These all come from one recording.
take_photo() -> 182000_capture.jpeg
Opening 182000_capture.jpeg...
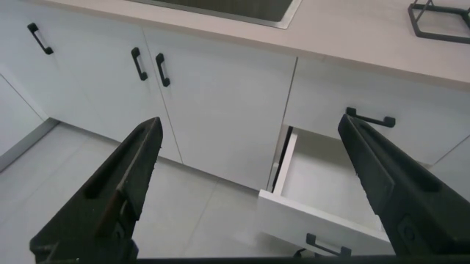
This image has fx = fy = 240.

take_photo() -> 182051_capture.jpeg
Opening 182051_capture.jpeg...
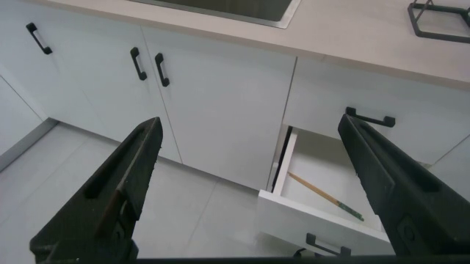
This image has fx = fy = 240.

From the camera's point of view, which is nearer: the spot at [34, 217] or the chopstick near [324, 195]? the chopstick near [324, 195]
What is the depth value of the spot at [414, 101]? around 452 millimetres
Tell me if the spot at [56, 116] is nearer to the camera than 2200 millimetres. yes
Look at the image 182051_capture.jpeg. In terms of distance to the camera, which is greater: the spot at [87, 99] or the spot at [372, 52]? the spot at [87, 99]
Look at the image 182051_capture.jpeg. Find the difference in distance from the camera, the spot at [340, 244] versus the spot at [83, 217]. around 484 millimetres
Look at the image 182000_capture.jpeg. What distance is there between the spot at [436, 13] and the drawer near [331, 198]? around 550 millimetres
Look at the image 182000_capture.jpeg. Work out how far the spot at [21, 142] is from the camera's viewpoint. around 1134 millimetres
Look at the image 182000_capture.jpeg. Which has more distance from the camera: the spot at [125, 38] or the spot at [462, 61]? the spot at [125, 38]
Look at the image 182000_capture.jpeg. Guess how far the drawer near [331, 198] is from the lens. around 700 millimetres
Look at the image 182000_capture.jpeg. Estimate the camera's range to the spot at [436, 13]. around 590 millimetres
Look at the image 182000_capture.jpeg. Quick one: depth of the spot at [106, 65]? around 736 millimetres
